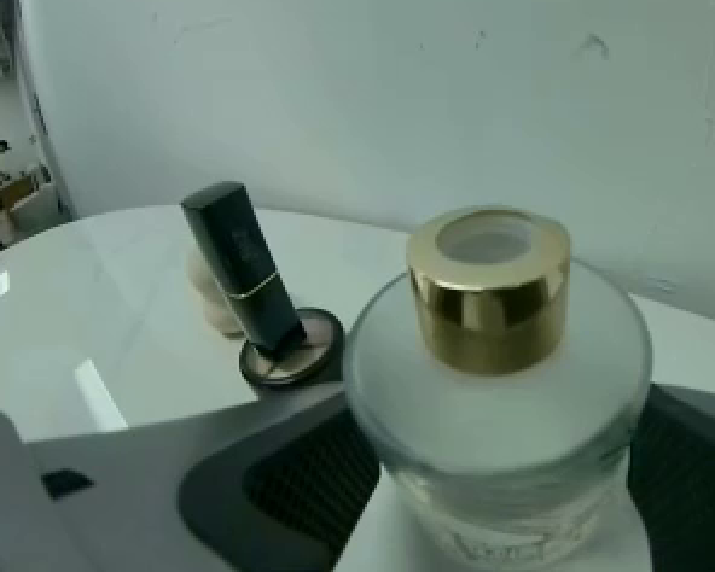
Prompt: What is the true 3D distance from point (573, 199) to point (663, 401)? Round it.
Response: About 5 in

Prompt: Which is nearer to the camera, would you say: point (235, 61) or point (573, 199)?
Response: Point (573, 199)

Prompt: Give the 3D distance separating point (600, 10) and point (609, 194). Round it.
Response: About 3 in

